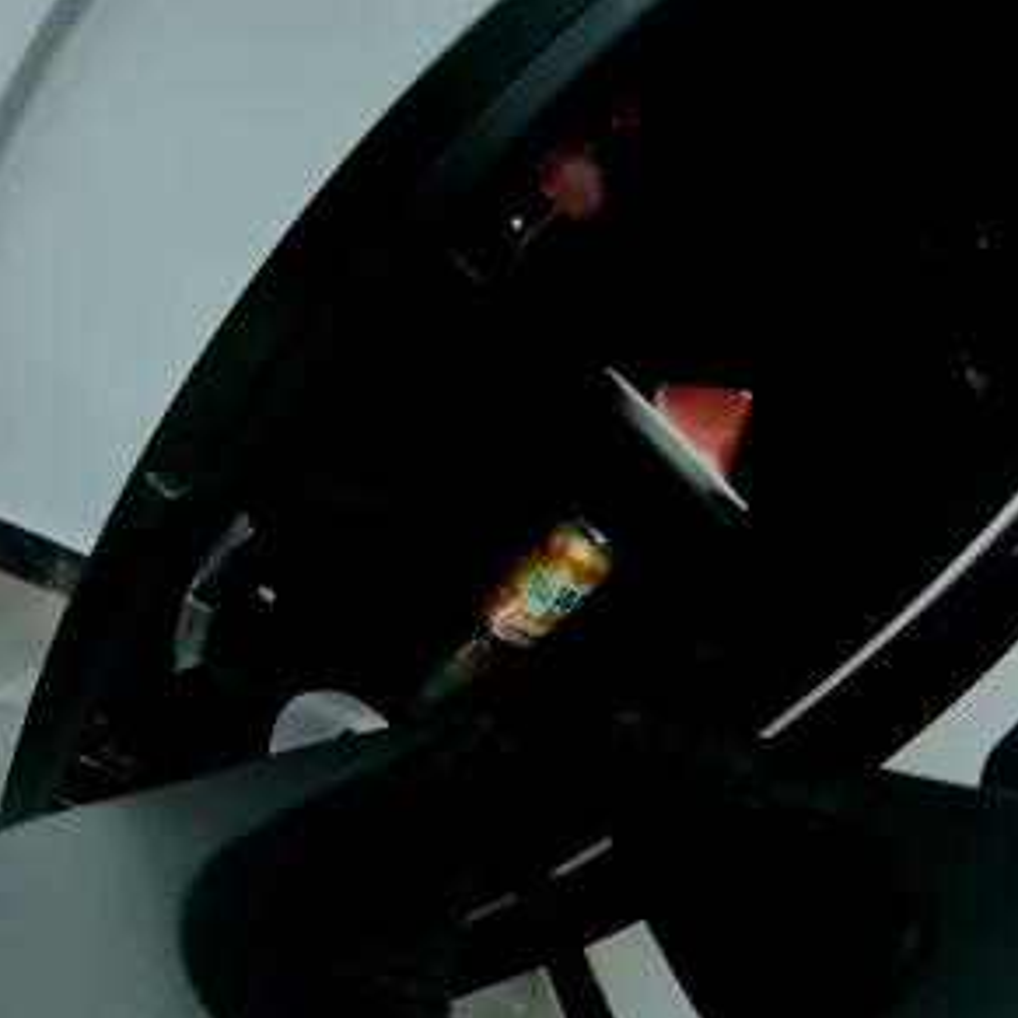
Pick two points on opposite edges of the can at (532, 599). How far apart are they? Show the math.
Actual size ≈ 12.2 cm
Opposite edges: (496, 636), (600, 532)
Apparent size = √((600 - 496)² + (636 - 532)²) = 147 px
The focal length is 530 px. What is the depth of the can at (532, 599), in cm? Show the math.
Depth = focal length · actual size / apparent size = 530 · 12.2 / 147 = 44.0 cm
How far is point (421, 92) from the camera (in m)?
0.130
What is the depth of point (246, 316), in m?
0.149
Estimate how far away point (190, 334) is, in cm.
45.1
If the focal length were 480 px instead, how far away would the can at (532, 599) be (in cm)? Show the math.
Depth = focal length · actual size / apparent size = 480 · 12.2 / 147 = 39.8 cm
